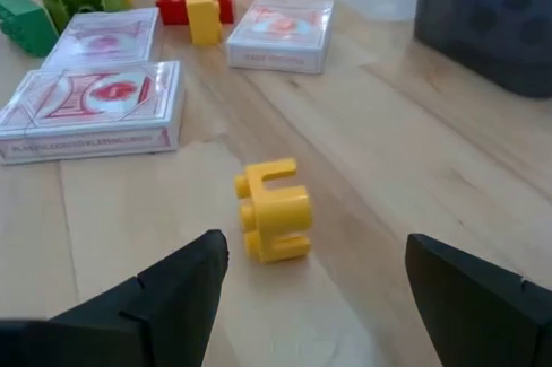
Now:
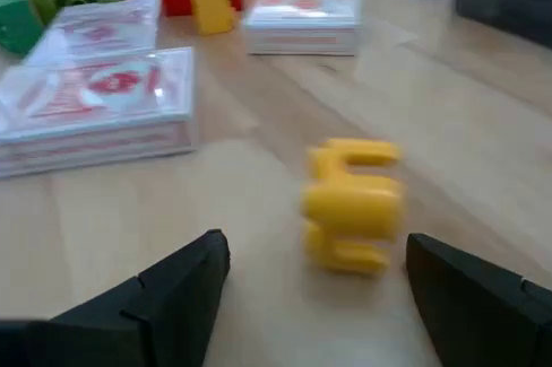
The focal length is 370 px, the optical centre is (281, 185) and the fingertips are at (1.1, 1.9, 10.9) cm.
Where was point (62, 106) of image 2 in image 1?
[70, 109]
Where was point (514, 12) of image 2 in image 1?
[459, 44]
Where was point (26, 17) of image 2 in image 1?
[42, 23]
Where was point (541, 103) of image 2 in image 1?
[460, 126]
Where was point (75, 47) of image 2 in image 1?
[83, 55]
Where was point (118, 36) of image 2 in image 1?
[119, 47]
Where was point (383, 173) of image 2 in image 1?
[300, 182]
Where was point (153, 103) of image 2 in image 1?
[142, 111]
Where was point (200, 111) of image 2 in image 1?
[182, 116]
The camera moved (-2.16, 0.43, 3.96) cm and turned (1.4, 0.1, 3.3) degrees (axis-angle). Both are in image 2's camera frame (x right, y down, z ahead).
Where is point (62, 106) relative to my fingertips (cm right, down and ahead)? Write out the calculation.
Same point in image 1: (70, 109)
Lens distortion: small
Without the rotation = (70, 109) rotated by (-1.4, -0.1, -3.3) degrees = (66, 131)
Shift in y = 131 - 106 = 25 px
Pixels from centre = 131 - 185 = -54 px
Depth = (focal length × move down - pixels from centre × move ahead) / shift = (370 × 0.43 - (-54) × 3.96) / 25 = (159.1 - (-213.84)) / 25 = 372.94 / 25 = 14.9 cm
Right of the camera = (x - centre x) × depth / focal length = (62 - 281) × 14.9 / 370 = -8.8 cm
Down from the camera = (y - centre y) × depth / focal length = (106 - 185) × 14.9 / 370 = -3.2 cm
From the fingertips = (right, down, depth) - fingertips = (-8.8, -3.2, 14.9) - (1.1, 1.9, 10.9) = (-9.9, -5.1, 4.0) cm
Would the fingertips close on that exact spot? no
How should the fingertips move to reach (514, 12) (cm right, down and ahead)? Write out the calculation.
Same point in image 1: (459, 44)
Lens distortion: small
Without the rotation = (459, 44) rotated by (-1.4, -0.1, -3.3) degrees = (448, 45)
Shift in x = 448 - 514 = -66 px
Pixels from centre = 448 - 281 = 167 px
Depth = (focal length × move right - pixels from centre × move ahead) / shift = (370 × (-2.16) - 167 × 3.96) / (-66) = (-799.2 - 661.32) / (-66) = -1460.52 / (-66) = 22.1 cm
Right of the camera ≈ 14.1 cm
Down from the camera ≈ -10.5 cm
From the fingertips = (right, down, depth) - fingertips = (14.1, -10.5, 22.1) - (1.1, 1.9, 10.9) = (13.0, -12.4, 11.2) cm
Would the fingertips close on that exact spot? no
